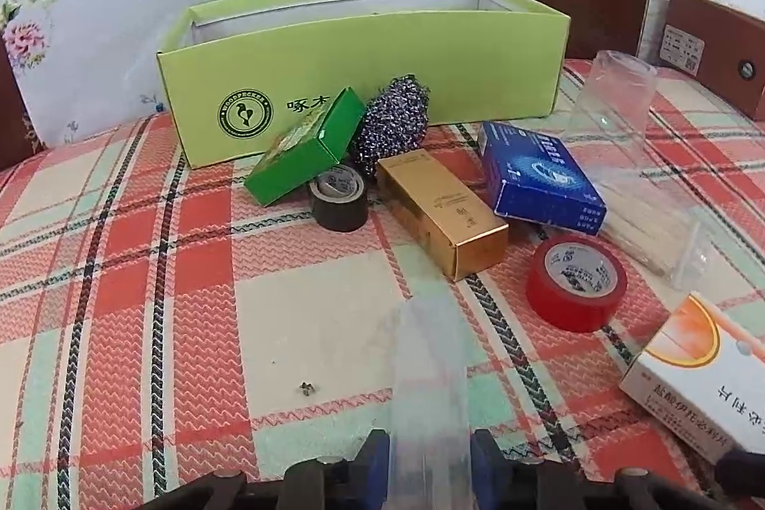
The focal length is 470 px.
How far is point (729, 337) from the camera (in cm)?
18.3
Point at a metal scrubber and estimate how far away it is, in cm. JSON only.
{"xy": [393, 120], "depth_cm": 25.7}
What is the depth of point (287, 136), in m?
0.254
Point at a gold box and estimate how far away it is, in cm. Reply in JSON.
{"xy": [444, 208], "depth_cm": 22.0}
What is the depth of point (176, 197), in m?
0.256
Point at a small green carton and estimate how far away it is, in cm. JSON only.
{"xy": [304, 148], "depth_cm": 22.0}
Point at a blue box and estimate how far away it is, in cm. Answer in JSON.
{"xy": [539, 177], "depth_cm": 22.3}
